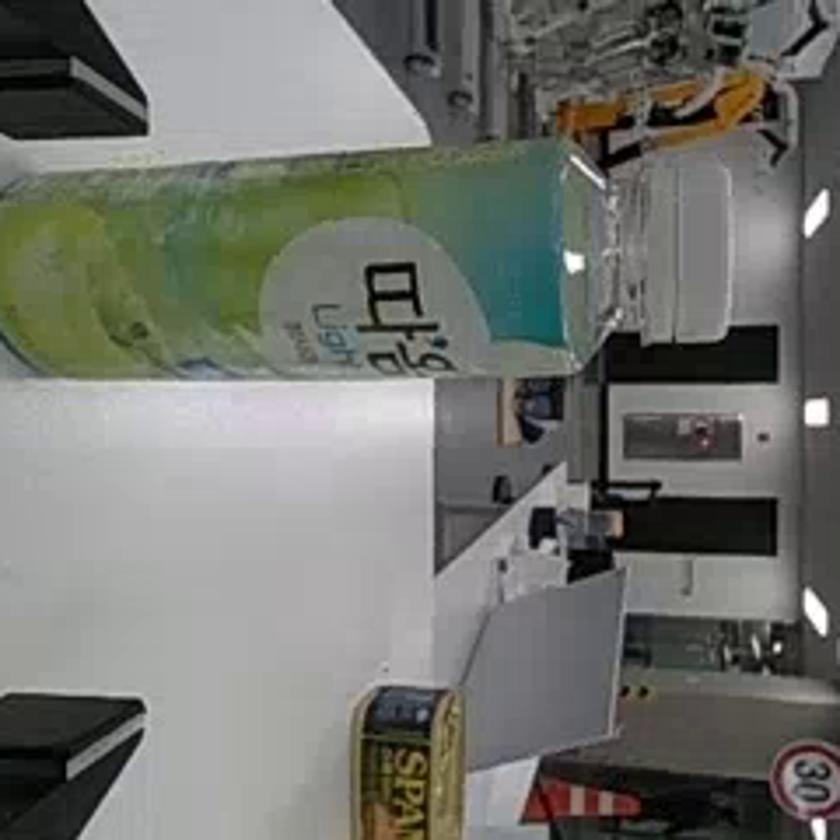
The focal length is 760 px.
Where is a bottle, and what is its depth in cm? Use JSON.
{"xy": [281, 264], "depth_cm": 17.8}
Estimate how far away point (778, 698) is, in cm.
767.4
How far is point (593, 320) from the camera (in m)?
0.183
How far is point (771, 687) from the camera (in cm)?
793.1
